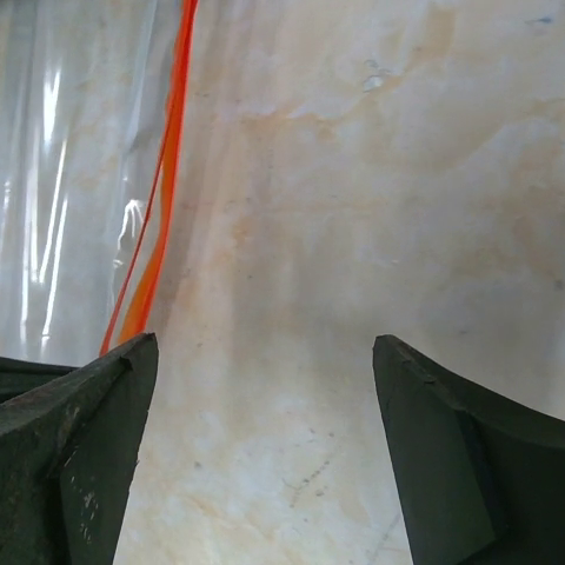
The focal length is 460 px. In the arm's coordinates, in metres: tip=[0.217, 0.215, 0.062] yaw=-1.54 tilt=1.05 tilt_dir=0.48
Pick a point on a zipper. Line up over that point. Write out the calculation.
Zipper: pixel (163, 177)
Going straight down, the gripper lands at: (342, 338)
Error right in the picture ≈ -0.107 m
Error up in the picture ≈ 0.081 m
Picture right, in the arm's axes = (cos(yaw), sin(yaw)) = (cos(-1.54), sin(-1.54)) = (0.031, -1.000)
Picture up, in the arm's axes = (-sin(yaw), cos(yaw)) = (1.000, 0.031)
Move = error right × picture right + error up × picture up = -0.107 × (0.031, -1.000) + 0.081 × (1.000, 0.031) = (0.078, 0.110) m
Target = tip + move = (0.217, 0.215) + (0.078, 0.110) = (0.295, 0.325) m
Distance to move = √(0.078² + 0.110²) = 0.135 m
Lined up to begin with (within 0.02 m)? 0.135 ≥ 0.02, so no
